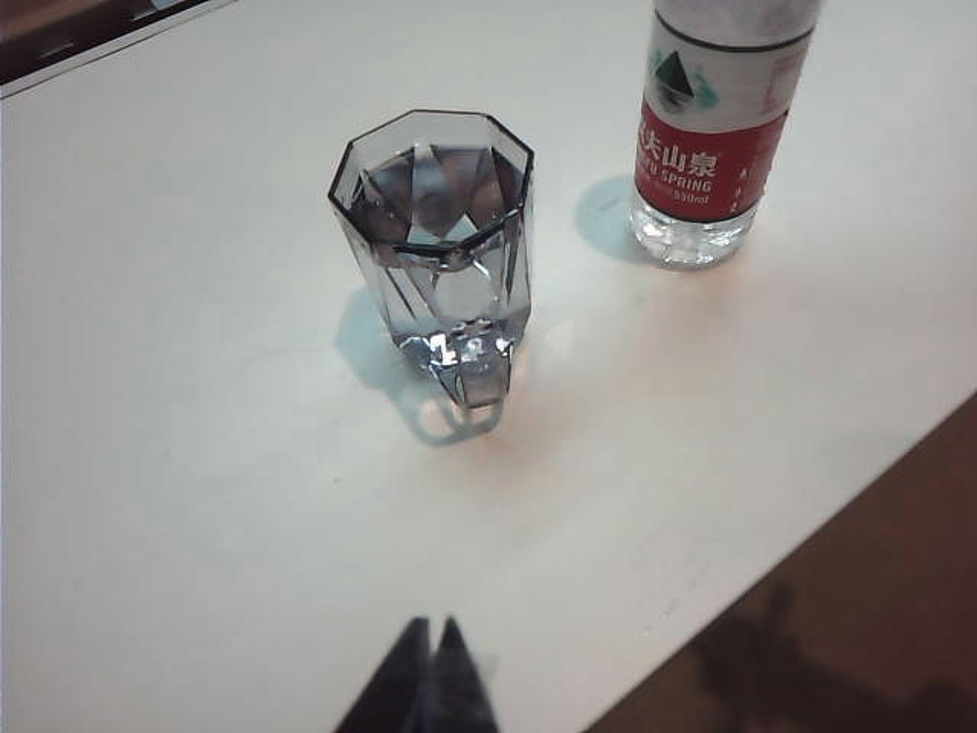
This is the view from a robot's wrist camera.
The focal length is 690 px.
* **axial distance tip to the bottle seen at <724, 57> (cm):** 22.6
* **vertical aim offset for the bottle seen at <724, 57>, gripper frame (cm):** up by 5.4
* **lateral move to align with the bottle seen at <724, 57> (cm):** right by 9.2
